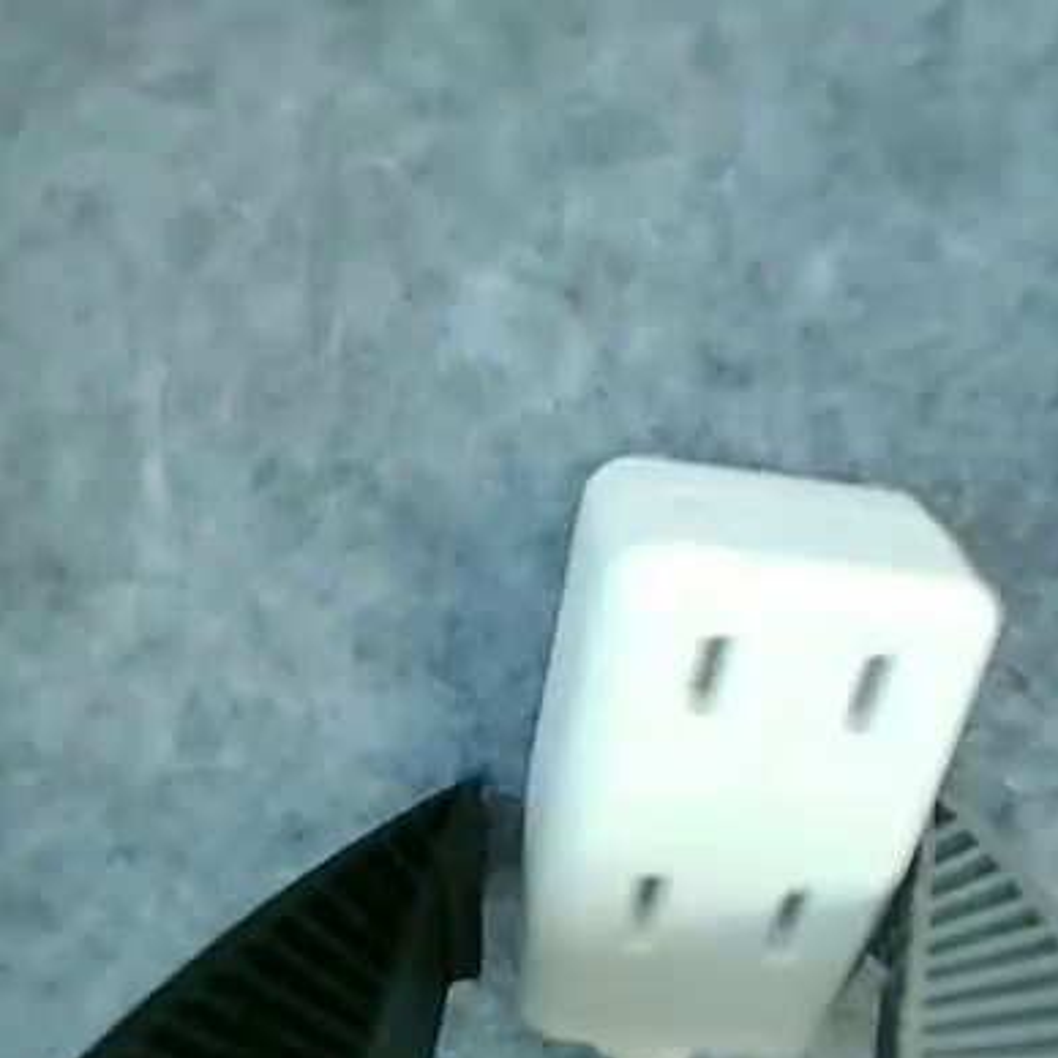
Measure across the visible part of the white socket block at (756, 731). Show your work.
Real size ≈ 5.5 cm
Endpoints: (694, 1053), (806, 480)
Apparent size = √((806 - 694)² + (1053 - 480)²) = 584 px
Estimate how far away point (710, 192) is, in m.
0.096
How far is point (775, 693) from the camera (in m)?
0.097
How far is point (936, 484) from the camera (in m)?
0.107
